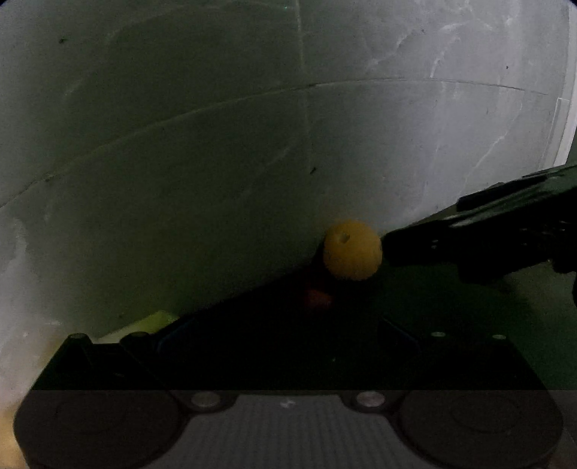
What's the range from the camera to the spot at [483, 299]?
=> 17.6 cm
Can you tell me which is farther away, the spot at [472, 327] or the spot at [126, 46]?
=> The spot at [472, 327]
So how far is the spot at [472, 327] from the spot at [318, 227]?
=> 14.0 cm
